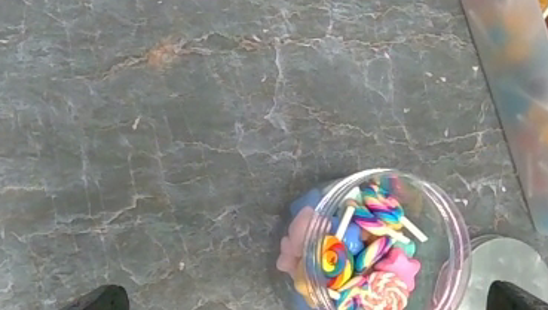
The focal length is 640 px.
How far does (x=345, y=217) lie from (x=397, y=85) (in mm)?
106

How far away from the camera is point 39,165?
29.7 centimetres

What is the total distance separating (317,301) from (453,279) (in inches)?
2.76

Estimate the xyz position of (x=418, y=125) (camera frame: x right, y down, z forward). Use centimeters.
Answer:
(8.5, -1.7, 37.6)

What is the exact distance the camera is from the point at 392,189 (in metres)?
0.32

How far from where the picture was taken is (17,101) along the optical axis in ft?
0.98

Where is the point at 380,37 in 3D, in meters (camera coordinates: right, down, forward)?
(0.062, -0.067, 0.375)

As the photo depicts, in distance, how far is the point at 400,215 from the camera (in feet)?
1.05

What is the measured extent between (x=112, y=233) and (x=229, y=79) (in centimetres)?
9.8

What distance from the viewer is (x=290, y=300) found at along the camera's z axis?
1.080 ft

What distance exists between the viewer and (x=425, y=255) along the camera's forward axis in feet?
1.07

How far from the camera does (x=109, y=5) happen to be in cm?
32.0

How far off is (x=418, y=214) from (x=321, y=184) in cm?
5.5

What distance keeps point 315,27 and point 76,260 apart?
0.18m

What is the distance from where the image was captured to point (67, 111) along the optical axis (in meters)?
0.30

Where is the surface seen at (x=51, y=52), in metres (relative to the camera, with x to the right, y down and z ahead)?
(-0.102, -0.046, 0.307)

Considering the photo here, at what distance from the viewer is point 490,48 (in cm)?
38.7

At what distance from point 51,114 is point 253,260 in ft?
0.39
